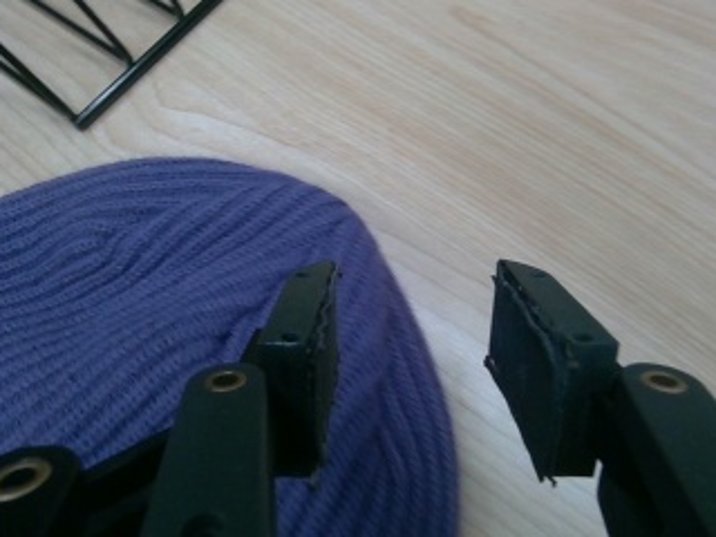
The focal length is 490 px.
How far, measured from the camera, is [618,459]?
0.217 feet

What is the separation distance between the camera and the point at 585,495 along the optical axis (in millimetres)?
139

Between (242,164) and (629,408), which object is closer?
(629,408)

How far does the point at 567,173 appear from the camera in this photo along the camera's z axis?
0.568 feet

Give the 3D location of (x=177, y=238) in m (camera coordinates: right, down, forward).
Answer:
(-0.062, -0.010, 0.170)

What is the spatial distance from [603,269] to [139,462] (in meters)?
0.149

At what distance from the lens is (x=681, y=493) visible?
0.049 m

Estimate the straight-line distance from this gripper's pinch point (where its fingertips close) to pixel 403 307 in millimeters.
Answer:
49

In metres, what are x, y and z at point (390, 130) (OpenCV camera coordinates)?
(0.013, -0.053, 0.185)

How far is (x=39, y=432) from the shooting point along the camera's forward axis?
0.139m

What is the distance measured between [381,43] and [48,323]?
162 mm

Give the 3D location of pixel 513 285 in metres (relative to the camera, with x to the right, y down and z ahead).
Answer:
(0.030, 0.003, 0.093)

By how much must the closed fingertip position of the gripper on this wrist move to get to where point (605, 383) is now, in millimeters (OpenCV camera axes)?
(24, 11, -41)

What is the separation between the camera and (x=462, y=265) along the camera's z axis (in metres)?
0.165

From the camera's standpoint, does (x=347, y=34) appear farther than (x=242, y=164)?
Yes

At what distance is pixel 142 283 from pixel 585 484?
0.154m

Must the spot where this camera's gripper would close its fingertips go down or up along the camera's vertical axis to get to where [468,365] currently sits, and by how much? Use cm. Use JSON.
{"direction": "down", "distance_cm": 2.5}

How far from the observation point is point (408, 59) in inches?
7.70

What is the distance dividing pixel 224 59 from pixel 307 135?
0.175 ft

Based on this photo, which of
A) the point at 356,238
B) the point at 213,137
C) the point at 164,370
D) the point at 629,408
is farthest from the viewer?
the point at 213,137

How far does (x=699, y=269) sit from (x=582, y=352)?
0.394ft

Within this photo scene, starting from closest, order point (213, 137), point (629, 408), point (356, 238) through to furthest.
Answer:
point (629, 408), point (356, 238), point (213, 137)

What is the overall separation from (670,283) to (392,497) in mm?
113

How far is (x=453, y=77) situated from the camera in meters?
0.191

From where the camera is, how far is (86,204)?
0.175 metres

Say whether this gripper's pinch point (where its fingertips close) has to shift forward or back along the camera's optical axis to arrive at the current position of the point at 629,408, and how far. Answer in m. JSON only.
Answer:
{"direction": "back", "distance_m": 0.049}

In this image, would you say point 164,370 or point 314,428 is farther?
point 164,370
